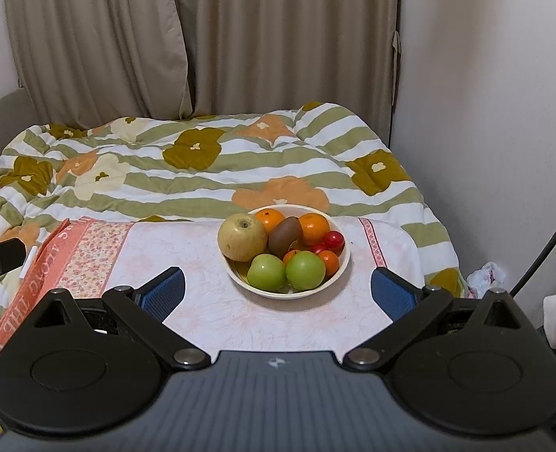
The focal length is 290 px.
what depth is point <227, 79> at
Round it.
132 centimetres.

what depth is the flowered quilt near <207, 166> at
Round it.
103 centimetres.

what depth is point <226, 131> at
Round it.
112 centimetres.

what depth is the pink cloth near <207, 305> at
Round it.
41 centimetres.

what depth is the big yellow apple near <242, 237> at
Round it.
41 centimetres.

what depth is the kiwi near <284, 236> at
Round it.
44 centimetres.

